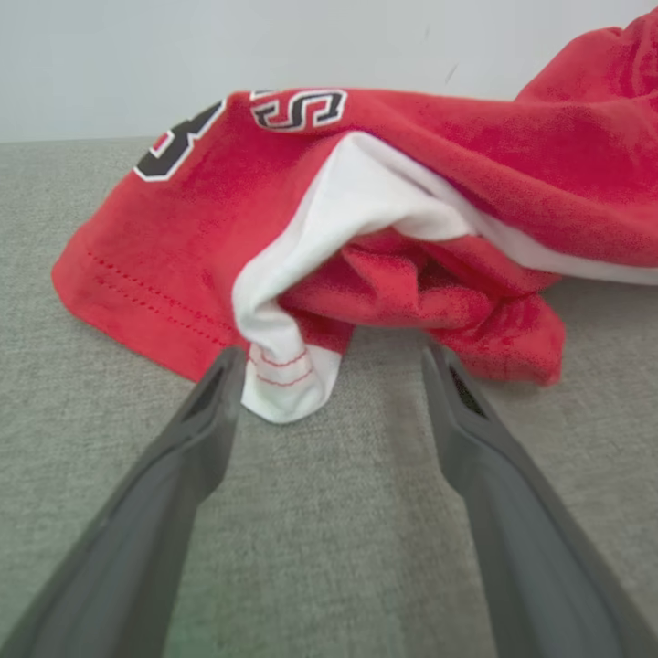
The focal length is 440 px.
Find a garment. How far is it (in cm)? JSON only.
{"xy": [325, 211], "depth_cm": 9.8}
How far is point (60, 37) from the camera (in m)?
0.336
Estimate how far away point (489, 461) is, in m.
0.074
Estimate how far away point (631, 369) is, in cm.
13.2
